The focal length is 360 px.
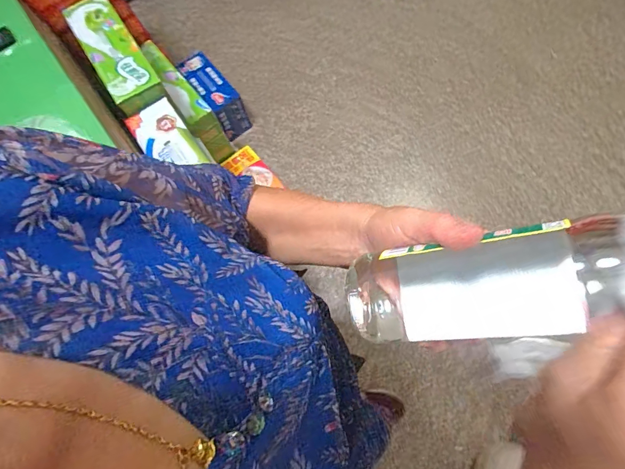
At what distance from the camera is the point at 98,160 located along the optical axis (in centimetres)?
21.9

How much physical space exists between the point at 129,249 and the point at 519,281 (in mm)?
266

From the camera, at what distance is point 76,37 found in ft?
3.103

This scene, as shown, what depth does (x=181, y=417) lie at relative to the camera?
0.198 metres

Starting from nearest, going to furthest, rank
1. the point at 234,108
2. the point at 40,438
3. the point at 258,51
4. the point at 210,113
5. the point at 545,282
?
the point at 40,438
the point at 545,282
the point at 210,113
the point at 234,108
the point at 258,51

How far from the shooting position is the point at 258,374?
23.5 cm

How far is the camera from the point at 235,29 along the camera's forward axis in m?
1.695

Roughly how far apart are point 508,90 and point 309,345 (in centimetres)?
172.5

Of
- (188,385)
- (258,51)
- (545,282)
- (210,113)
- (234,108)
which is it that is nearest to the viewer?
(188,385)

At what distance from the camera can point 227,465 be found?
0.202 m

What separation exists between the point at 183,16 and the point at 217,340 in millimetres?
1955

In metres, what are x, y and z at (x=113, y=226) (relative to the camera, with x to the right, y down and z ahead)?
(-0.109, -0.004, 0.210)

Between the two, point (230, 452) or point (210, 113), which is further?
point (210, 113)

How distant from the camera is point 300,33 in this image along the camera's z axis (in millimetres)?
1724

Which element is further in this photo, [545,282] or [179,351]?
[545,282]

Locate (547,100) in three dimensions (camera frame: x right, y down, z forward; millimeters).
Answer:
(1057, -601, 1565)

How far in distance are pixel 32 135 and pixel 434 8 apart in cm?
190.9

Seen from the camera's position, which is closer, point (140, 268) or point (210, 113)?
point (140, 268)

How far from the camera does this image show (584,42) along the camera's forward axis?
64.82 inches

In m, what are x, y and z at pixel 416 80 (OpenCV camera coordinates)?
(0.457, -0.670, 1.562)

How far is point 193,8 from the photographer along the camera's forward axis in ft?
5.766

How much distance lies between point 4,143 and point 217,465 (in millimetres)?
198

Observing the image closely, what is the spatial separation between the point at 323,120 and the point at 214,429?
149.6cm
